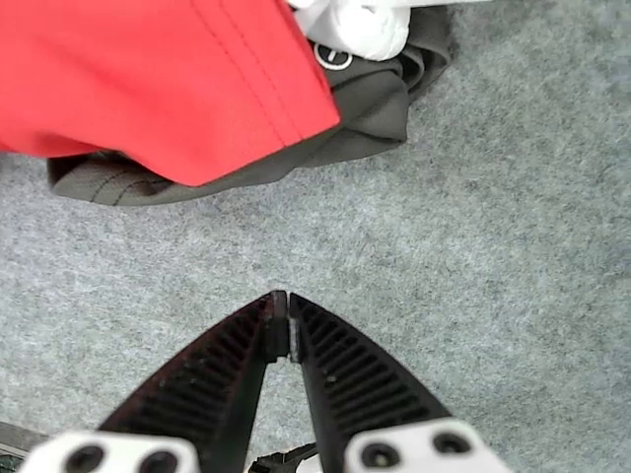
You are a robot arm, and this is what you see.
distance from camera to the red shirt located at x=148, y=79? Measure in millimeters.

The camera is 116 millimeters from the red shirt located at x=148, y=79.

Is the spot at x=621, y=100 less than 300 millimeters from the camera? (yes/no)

yes

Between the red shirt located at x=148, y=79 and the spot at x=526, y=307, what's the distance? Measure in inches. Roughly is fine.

Around 8 inches, point to point.

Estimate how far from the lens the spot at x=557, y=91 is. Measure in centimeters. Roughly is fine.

18 centimeters, roughly.

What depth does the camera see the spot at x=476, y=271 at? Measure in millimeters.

About 217 millimeters from the camera.

